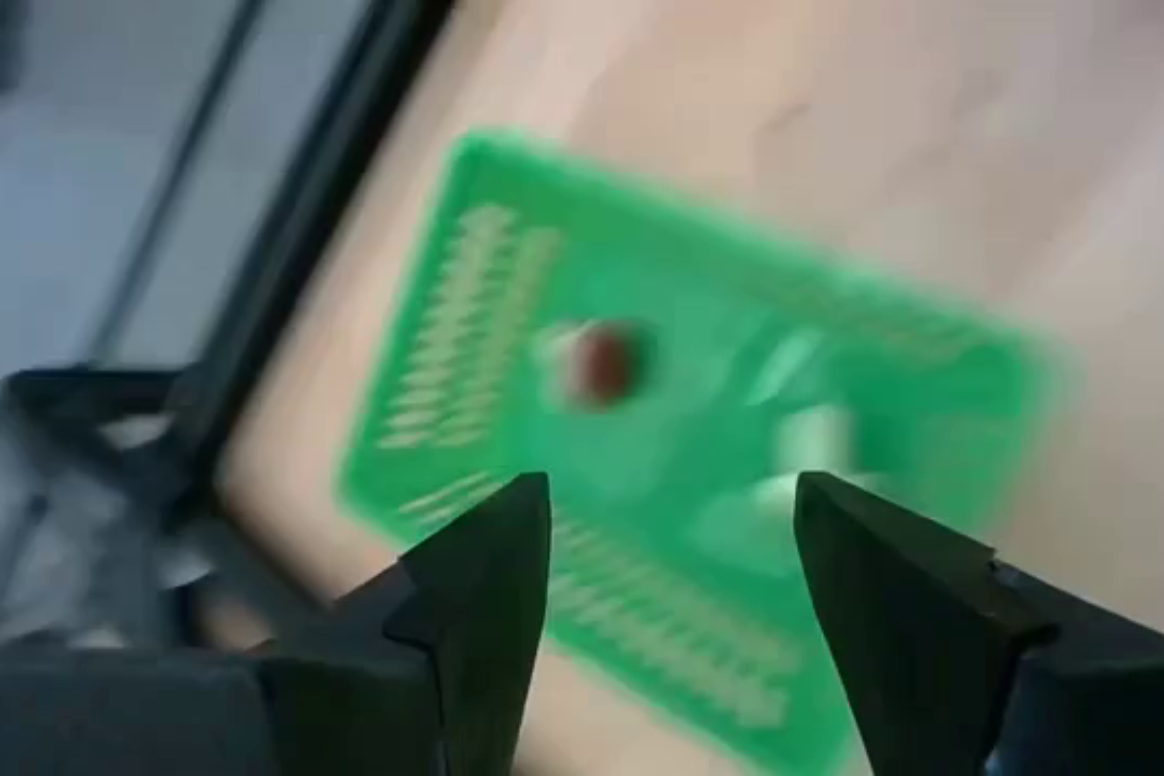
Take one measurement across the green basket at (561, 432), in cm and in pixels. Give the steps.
True span ≈ 11.2 cm
Edges: (590, 661), (768, 235)
Span in pixels = √((768 - 590)² + (661 - 235)²) = 462 px
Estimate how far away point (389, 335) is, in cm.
19.2
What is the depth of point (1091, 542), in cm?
18.5
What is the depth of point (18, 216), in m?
1.39
